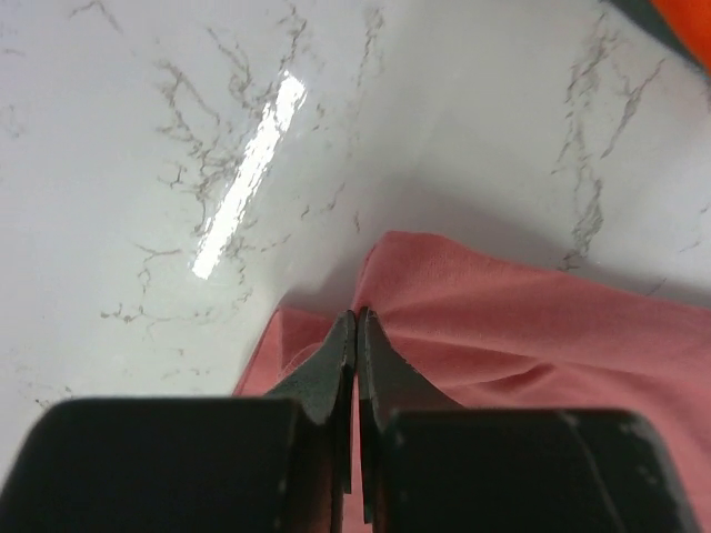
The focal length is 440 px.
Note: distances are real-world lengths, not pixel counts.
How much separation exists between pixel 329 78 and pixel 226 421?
0.15 meters

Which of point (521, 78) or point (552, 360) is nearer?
point (521, 78)

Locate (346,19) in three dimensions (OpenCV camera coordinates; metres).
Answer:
(-0.005, -0.085, 0.148)

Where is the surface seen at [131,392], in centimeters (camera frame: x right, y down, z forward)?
(-11.5, 6.2, 21.6)

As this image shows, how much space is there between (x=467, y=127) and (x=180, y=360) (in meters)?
0.17

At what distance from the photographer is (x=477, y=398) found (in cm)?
21.5

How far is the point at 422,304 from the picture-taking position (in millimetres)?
175

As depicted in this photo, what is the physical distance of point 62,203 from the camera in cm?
17.3

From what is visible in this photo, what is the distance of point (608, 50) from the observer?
0.15 m

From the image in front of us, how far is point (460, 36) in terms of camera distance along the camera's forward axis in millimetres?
151

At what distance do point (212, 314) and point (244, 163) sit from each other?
72mm

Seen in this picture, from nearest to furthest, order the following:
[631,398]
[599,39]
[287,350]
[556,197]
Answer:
[599,39]
[556,197]
[287,350]
[631,398]

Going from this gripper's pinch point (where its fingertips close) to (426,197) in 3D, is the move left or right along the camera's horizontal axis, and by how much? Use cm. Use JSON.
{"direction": "right", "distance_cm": 2.8}

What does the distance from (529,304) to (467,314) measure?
29 mm

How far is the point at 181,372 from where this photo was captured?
211 millimetres

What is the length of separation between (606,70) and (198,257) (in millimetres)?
175

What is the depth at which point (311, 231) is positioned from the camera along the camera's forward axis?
0.594 feet

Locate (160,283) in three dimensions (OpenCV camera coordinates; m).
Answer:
(-0.088, 0.007, 0.190)

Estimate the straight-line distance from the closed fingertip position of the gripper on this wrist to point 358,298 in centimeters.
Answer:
1.6

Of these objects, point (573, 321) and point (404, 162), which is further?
point (573, 321)

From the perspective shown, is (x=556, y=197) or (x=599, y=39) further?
(x=556, y=197)

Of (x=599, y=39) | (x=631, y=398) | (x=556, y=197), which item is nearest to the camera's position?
(x=599, y=39)

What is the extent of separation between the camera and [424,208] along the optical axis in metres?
0.18

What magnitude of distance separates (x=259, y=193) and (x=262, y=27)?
2.33 inches

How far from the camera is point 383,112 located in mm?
162

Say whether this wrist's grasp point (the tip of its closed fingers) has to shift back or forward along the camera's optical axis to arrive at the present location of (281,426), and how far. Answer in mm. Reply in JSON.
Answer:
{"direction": "back", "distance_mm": 116}

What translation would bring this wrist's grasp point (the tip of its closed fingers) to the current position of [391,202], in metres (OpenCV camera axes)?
(0.014, -0.045, 0.027)
